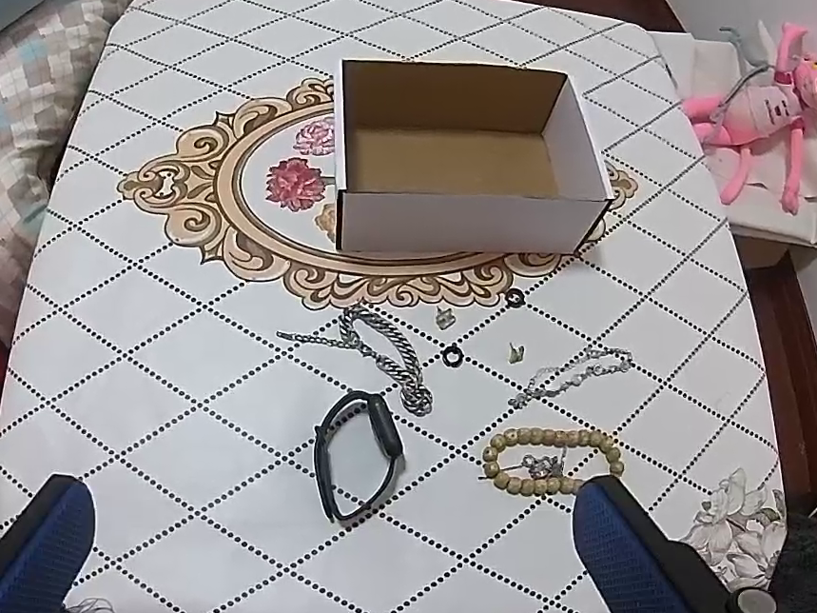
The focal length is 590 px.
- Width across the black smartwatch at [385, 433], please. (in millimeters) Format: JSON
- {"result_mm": 51}
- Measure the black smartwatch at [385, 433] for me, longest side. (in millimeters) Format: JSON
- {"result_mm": 78}
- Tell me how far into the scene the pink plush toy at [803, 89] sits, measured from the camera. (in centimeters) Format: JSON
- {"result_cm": 64.2}
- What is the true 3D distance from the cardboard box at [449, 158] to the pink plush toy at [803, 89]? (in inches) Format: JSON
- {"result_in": 28.4}
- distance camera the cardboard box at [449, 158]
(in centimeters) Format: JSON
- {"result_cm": 42.8}
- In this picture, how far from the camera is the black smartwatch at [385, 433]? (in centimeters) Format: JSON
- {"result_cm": 33.4}
